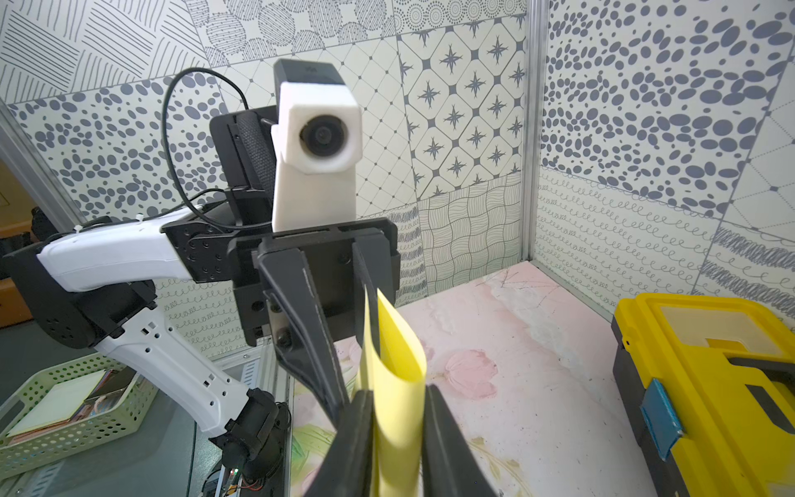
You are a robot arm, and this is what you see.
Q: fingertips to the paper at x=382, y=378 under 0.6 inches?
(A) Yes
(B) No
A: (B)
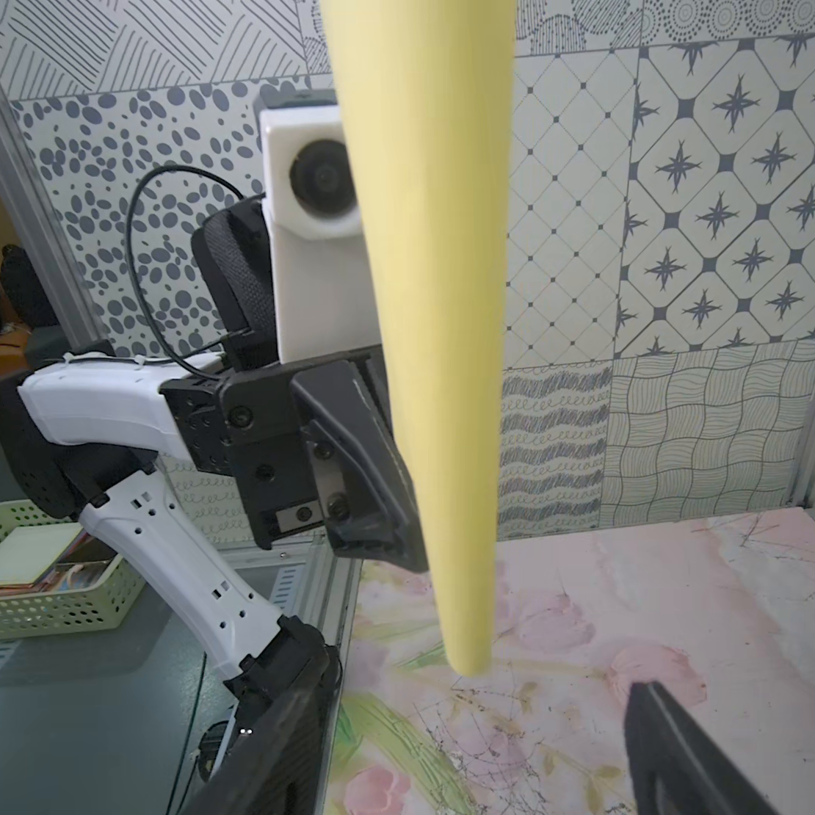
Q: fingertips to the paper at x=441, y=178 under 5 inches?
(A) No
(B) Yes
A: (B)
